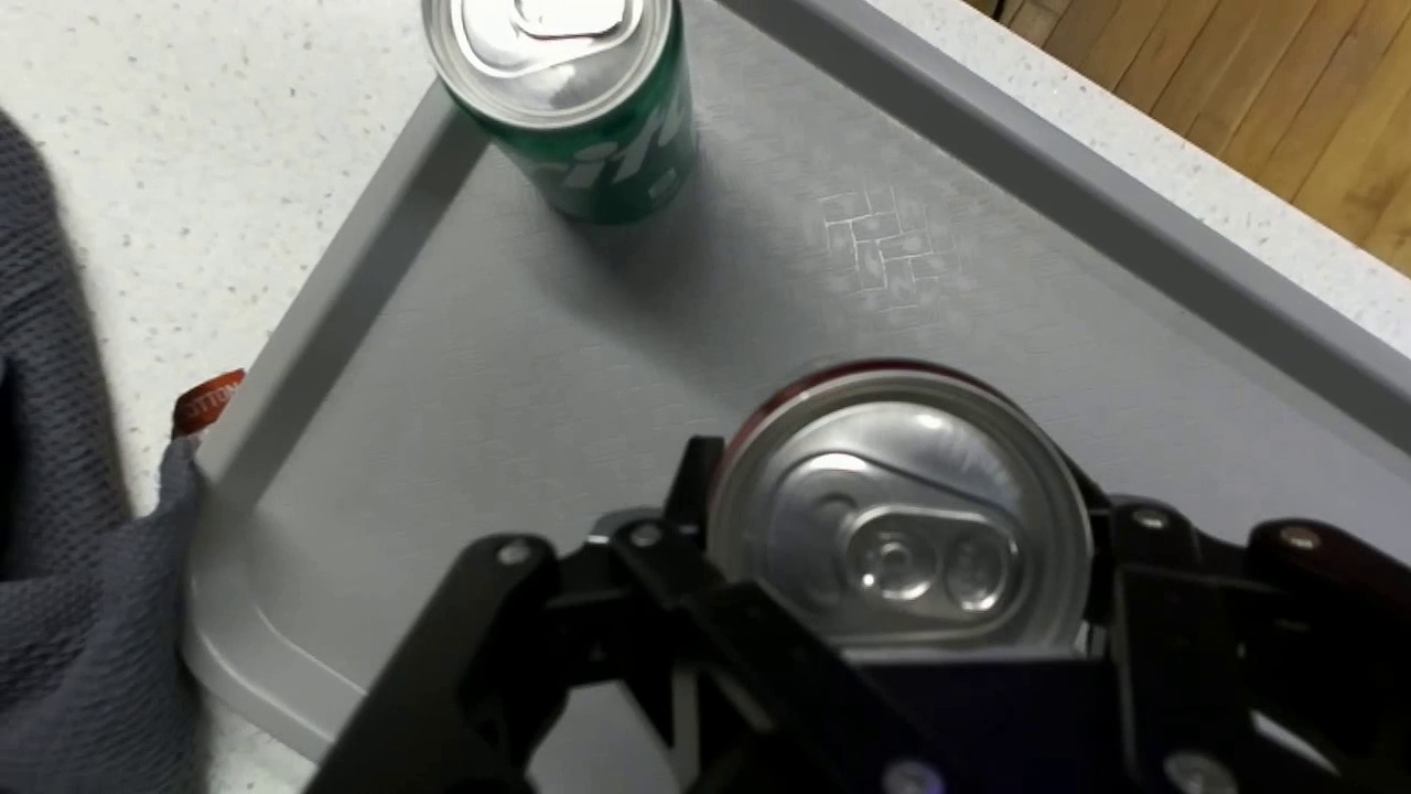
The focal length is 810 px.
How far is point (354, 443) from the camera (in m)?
0.276
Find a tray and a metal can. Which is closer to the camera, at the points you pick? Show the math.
Tray: at (507, 354), depth ≈ 27.6 cm
Metal can: at (898, 511), depth ≈ 12.7 cm
Depths: 12.7 < 27.6
Closer: metal can
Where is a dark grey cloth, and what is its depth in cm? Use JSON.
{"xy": [95, 685], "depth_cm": 23.4}
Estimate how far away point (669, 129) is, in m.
0.207
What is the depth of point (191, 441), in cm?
26.3
